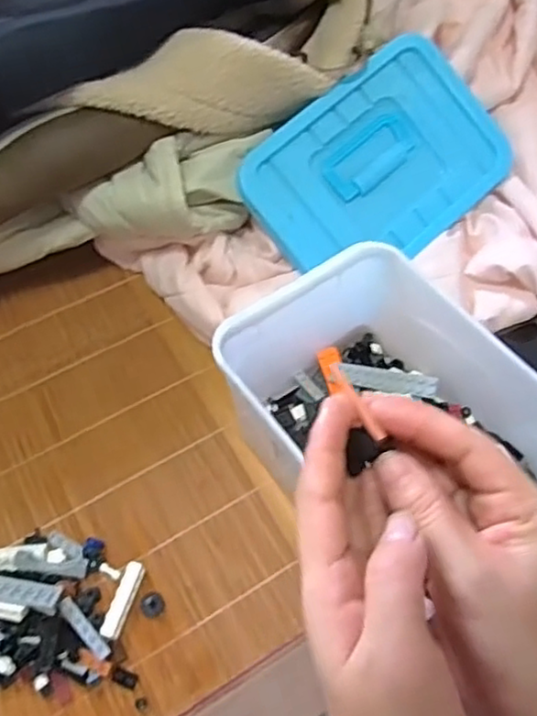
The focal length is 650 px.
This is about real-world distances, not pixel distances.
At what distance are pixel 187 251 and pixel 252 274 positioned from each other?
0.06 metres

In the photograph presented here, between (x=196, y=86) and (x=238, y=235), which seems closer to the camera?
(x=196, y=86)

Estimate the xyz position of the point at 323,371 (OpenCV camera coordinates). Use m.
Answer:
(0.043, 0.010, 0.499)

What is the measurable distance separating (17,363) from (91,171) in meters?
0.17

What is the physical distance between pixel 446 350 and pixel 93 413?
275mm

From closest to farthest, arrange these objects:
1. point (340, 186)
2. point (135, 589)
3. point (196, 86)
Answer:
1. point (135, 589)
2. point (196, 86)
3. point (340, 186)

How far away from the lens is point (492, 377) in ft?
1.36

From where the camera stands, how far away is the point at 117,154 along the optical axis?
19.10 inches

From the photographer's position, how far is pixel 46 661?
1.351ft

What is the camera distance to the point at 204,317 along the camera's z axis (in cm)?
50.2

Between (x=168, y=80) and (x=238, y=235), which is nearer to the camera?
(x=168, y=80)

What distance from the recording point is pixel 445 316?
424mm

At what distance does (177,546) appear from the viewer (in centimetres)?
45.2

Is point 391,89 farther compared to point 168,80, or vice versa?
point 391,89

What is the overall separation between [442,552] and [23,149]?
0.40 metres

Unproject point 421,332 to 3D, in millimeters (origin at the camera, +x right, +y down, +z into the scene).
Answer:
(109, -19, 458)

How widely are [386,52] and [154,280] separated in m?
0.27

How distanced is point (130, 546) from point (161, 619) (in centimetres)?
5.4

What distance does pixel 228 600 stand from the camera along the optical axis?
43.2cm

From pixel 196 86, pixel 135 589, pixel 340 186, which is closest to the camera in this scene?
pixel 135 589

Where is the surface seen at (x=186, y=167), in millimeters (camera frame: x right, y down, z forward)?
(-63, -146, 494)

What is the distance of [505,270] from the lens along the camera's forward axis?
0.51m

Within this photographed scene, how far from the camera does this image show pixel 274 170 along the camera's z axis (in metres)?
0.51
